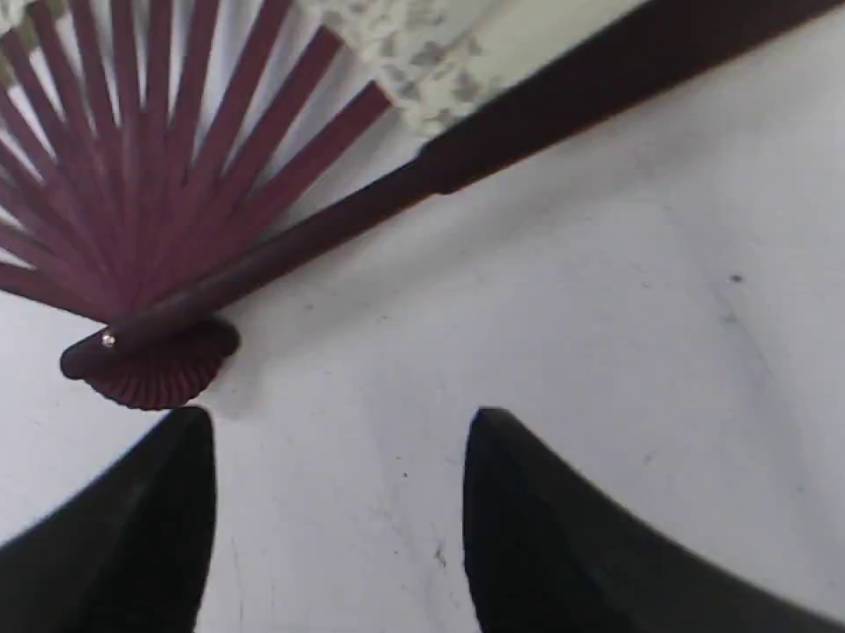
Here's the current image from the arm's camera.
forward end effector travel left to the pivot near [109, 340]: 4.3 in
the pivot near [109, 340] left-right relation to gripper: Left
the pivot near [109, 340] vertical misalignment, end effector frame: Down 1.1 in
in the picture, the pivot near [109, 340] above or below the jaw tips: Above
